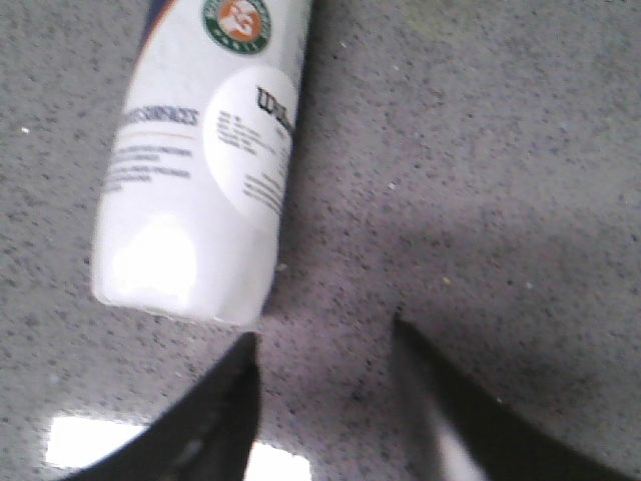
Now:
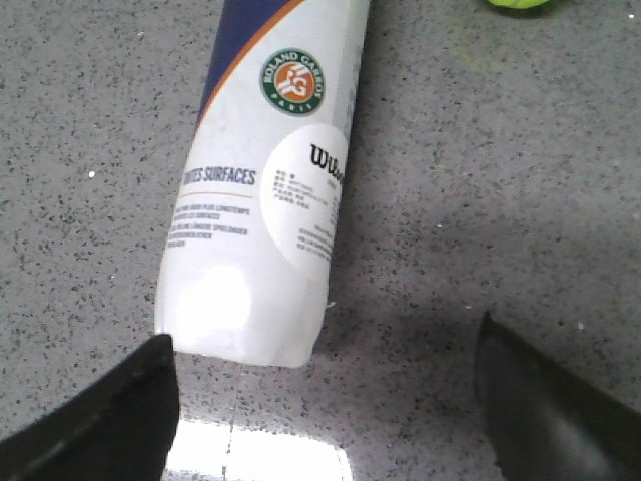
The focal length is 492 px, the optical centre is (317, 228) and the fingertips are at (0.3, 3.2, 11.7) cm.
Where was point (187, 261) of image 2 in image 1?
[124, 205]
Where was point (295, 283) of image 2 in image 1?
[242, 231]
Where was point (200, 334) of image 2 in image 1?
[140, 285]
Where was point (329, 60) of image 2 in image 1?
[275, 1]
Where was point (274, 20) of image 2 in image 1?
out of view
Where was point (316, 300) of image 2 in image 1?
[265, 252]
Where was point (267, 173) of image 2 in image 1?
[210, 113]
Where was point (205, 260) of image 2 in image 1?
[144, 204]
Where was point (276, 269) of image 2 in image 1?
[221, 215]
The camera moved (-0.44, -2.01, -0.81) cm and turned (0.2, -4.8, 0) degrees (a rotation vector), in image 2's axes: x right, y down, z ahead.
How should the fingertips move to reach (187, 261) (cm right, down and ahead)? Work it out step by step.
Match in image 1: (124, 205)
Lens distortion: small
Without the rotation = (124, 205) rotated by (-0.2, 4.8, 0) degrees = (170, 207)
Parallax in y = 207 - 261 = -54 px
Pixels from centre = 207 - 228 = -21 px
Depth = (focal length * move down - pixels from centre * move ahead) / parallax = (492 * (-2.01) - (-21) * (-0.81)) / (-54) = (-988.92 - 17.01) / (-54) = -1005.93 / (-54) = 18.6 cm
Right of the camera = (x - centre x) * depth / focal length = (187 - 317) * 18.6 / 492 = -4.9 cm
Down from the camera = (y - centre y) * depth / focal length = (261 - 228) * 18.6 / 492 = 1.2 cm
Offset = (right, down, depth) - fingertips = (-4.9, 1.2, 18.6) - (0.3, 3.2, 11.7) = (-5.2, -2.0, 6.9) cm
If I closed now, would that point be between the fingertips? no
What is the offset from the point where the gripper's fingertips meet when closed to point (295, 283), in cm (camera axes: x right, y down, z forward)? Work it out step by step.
Match in image 1: (242, 231)
Lens distortion: small
Without the rotation = (242, 231) rotated by (-0.2, 4.8, 0) degrees = (284, 233)
Parallax in y = 233 - 283 = -50 px
Pixels from centre = 233 - 228 = 5 px
Depth = (focal length * move down - pixels from centre * move ahead) / parallax = (492 * (-2.01) - 5 * (-0.81)) / (-50) = (-988.92 - (-4.05)) / (-50) = -984.87 / (-50) = 19.7 cm
Right of the camera = (x - centre x) * depth / focal length = (295 - 317) * 19.7 / 492 = -0.9 cm
Down from the camera = (y - centre y) * depth / focal length = (283 - 228) * 19.7 / 492 = 2.2 cm
Offset = (right, down, depth) - fingertips = (-0.9, 2.2, 19.7) - (0.3, 3.2, 11.7) = (-1.2, -1.0, 8.0) cm
If I closed now, would that point be between the fingertips? no
